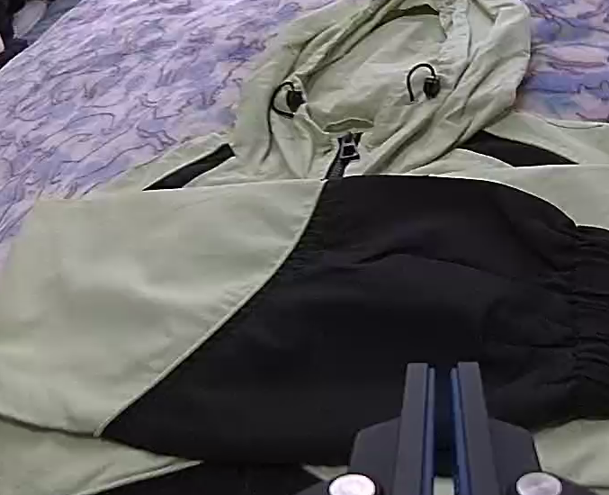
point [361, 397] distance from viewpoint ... 0.249 metres
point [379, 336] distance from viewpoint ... 0.264 metres
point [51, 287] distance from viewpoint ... 0.388 metres
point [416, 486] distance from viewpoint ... 0.079 metres
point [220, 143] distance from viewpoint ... 0.457 metres
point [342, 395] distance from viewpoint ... 0.253 metres
